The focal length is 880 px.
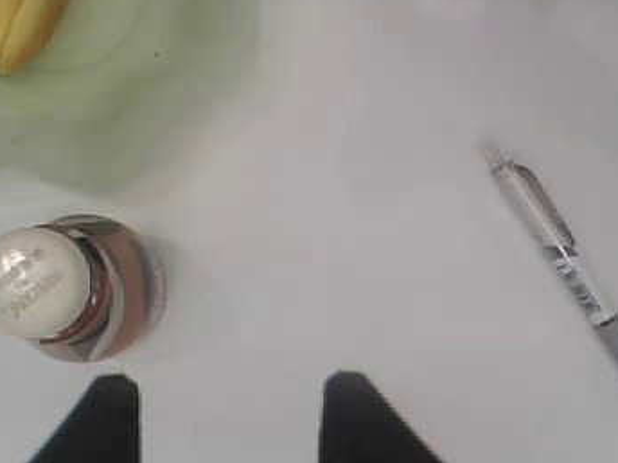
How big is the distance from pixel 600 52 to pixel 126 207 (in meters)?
0.237

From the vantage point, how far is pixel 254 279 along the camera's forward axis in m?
0.414

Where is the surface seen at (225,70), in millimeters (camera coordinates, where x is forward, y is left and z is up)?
(422, 40, 78)

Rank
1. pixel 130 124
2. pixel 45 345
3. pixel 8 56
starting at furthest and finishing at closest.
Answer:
pixel 130 124, pixel 8 56, pixel 45 345

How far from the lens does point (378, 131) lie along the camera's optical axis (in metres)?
0.425

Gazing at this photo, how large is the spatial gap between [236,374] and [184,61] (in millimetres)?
149

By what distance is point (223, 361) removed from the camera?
16.13 inches

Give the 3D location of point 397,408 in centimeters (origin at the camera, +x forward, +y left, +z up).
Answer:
(41.4, -4.0, -8.1)

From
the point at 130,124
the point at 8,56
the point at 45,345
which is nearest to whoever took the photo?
the point at 45,345

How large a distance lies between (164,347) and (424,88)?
0.174m

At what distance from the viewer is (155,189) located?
41.4 centimetres

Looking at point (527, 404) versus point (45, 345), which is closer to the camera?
point (45, 345)

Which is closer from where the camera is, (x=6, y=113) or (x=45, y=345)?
(x=45, y=345)

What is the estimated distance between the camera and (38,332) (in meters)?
0.248

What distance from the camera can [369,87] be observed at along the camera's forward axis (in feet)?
1.400

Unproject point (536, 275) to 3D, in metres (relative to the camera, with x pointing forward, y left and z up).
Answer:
(0.425, -0.104, -0.020)

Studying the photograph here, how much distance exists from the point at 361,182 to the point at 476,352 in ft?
0.309

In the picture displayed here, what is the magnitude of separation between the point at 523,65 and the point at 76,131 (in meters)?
0.214

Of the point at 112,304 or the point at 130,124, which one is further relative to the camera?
the point at 130,124

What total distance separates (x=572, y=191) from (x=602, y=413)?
10.2cm

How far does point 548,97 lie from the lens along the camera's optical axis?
0.433 metres

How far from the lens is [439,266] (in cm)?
42.1

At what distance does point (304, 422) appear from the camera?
0.410 metres
